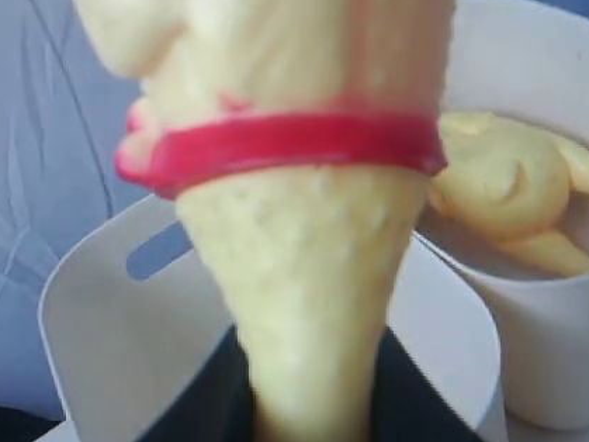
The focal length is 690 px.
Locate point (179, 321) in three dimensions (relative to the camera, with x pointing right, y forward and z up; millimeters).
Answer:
(-76, 464, -66)

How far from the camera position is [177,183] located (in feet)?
0.295

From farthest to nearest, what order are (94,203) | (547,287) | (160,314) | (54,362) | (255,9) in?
(94,203), (160,314), (54,362), (547,287), (255,9)

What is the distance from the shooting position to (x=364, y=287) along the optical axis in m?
0.088

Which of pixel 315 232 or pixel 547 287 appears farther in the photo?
pixel 547 287

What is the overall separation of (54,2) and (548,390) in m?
0.416

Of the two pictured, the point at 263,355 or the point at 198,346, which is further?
the point at 198,346

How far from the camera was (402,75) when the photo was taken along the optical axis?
0.087m

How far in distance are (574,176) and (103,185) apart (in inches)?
15.08

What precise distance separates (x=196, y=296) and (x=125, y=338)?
0.207ft

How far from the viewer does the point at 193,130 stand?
85 mm

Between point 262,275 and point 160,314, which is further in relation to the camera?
point 160,314

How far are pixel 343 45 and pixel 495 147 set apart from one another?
395mm

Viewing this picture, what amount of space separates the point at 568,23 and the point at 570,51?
1.9cm

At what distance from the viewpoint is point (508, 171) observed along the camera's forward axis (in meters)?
0.423

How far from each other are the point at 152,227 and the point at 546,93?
0.939 ft

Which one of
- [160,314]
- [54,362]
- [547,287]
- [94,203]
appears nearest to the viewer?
[547,287]

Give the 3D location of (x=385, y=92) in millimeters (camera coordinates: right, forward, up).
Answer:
(11, 86, 16)

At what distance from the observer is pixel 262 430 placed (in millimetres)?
91

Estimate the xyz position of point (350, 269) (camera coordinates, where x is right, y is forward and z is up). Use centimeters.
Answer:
(0.7, 8.6, -0.6)

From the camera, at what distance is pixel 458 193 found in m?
0.441

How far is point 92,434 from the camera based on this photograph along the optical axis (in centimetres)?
32.7

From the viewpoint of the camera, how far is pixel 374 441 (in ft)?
0.294
